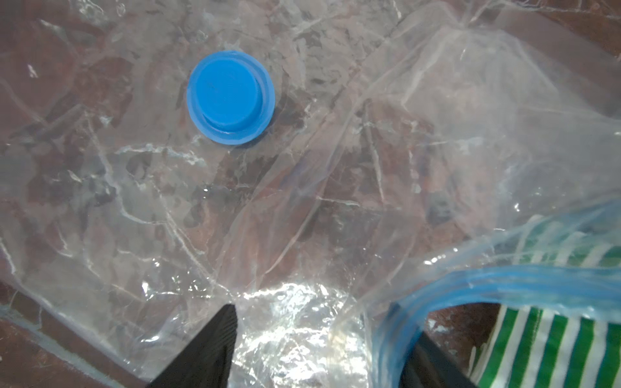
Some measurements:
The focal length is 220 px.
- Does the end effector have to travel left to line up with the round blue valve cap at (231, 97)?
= yes
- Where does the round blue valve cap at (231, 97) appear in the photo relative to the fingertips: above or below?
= above
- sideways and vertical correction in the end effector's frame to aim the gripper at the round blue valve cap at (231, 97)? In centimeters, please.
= left: 4.4 / up: 7.7
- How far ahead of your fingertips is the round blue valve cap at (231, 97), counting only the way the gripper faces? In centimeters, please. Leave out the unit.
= 7.1
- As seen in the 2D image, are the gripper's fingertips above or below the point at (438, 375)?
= above
